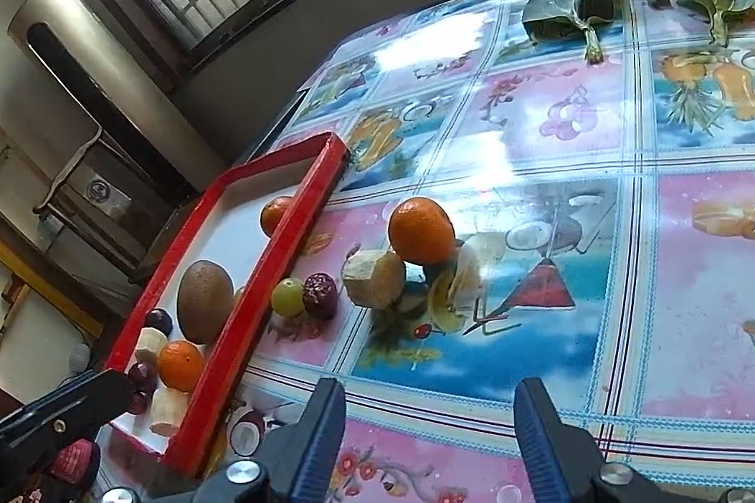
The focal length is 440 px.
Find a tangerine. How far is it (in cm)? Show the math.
Location: (422, 236)
Endpoints: (422, 197), (422, 265)
Apparent span = 265 - 197 = 68 px
Actual span ≈ 3.4 cm
Depth = focal length · actual span / apparent span = 440 · 3.4 / 68 = 22.0 cm
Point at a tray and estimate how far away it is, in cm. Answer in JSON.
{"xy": [223, 226], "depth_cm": 42.2}
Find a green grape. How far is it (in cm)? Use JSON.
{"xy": [287, 303], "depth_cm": 26.2}
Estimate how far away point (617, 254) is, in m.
0.18
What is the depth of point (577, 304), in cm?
18.0
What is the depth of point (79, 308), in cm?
153.5
